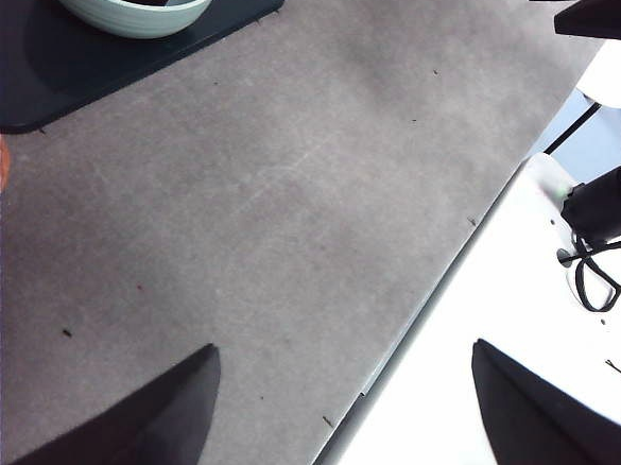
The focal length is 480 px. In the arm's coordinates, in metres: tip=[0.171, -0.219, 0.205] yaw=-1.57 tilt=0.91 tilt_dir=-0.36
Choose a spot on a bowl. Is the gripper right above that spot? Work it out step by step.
Bowl: pixel (123, 18)
Spot straight below the gripper: (214, 430)
Gap right in the picture ≈ -0.092 m
Gap up in the picture ≈ 0.217 m
Picture right, in the arm's axes = (cos(yaw), sin(yaw)) = (cos(-1.57), sin(-1.57)) = (0.001, -1.000)
Picture up, in the arm's axes = (-sin(yaw), cos(yaw)) = (1.000, 0.001)
Move = gap right · picture right + gap up · picture up = -0.092 · (0.001, -1.000) + 0.217 · (1.000, 0.001) = (0.217, 0.092) m
New position = tip + move = (0.171, -0.219) + (0.217, 0.092) = (0.388, -0.127) m
Length of the move = √(0.217² + 0.092²) = 0.236 m
Lined up (within 0.02 m)? 0.236 ≥ 0.02, so no
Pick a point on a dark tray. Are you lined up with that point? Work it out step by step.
Dark tray: pixel (59, 64)
Spot straight below the gripper: (214, 430)
Gap right in the picture ≈ -0.126 m
Gap up in the picture ≈ 0.207 m
Picture right, in the arm's axes = (cos(yaw), sin(yaw)) = (cos(-1.57), sin(-1.57)) = (0.001, -1.000)
Picture up, in the arm's axes = (-sin(yaw), cos(yaw)) = (1.000, 0.001)
Move = gap right · picture right + gap up · picture up = -0.126 · (0.001, -1.000) + 0.207 · (1.000, 0.001) = (0.207, 0.126) m
New position = tip + move = (0.171, -0.219) + (0.207, 0.126) = (0.378, -0.093) m
Length of the move = √(0.207² + 0.126²) = 0.242 m
Lined up (within 0.02 m)? 0.242 ≥ 0.02, so no
